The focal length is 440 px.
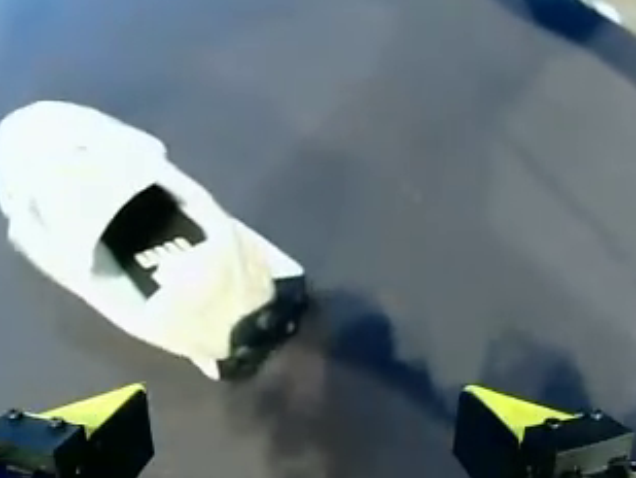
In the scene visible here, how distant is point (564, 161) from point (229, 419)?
0.304 meters

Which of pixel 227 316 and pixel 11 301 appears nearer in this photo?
pixel 227 316

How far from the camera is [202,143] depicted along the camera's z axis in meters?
0.325

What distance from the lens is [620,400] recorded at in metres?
0.239

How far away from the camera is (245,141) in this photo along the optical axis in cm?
32.1

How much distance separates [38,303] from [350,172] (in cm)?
27.4

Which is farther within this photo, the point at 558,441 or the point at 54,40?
the point at 54,40

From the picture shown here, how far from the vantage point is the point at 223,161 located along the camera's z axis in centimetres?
31.8

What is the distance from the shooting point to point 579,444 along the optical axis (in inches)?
2.50

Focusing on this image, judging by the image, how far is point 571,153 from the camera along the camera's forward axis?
11.46 inches

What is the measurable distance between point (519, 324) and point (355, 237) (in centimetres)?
12.7

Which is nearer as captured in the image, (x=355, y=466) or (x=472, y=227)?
(x=355, y=466)

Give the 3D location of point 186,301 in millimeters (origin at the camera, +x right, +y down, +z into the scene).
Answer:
(-55, 27, 177)

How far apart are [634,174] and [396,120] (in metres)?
0.204

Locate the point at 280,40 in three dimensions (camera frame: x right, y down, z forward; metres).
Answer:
(-0.031, -0.170, 0.344)

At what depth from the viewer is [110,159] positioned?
0.702 ft

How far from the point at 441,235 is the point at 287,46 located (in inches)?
7.94

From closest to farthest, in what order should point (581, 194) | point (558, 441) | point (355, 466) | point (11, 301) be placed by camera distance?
point (558, 441) → point (355, 466) → point (581, 194) → point (11, 301)

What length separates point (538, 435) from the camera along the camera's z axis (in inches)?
2.88

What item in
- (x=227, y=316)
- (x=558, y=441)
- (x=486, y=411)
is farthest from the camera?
(x=227, y=316)

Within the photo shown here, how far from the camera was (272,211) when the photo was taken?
30.4 centimetres

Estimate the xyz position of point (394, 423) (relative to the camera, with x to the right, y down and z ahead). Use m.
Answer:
(0.049, 0.117, 0.257)

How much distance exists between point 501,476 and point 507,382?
0.649ft
